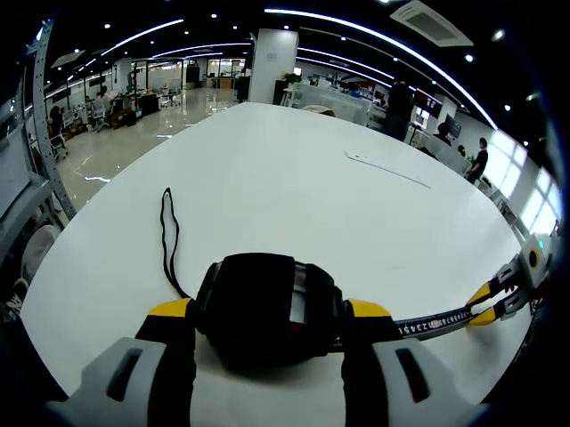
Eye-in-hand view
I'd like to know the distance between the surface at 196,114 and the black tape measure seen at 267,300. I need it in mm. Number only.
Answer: 4235
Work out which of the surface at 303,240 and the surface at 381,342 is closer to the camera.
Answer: surface at 381,342
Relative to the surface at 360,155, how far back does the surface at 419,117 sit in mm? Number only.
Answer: 2083
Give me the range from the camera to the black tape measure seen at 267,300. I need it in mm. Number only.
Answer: 72
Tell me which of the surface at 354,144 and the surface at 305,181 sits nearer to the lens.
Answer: surface at 305,181
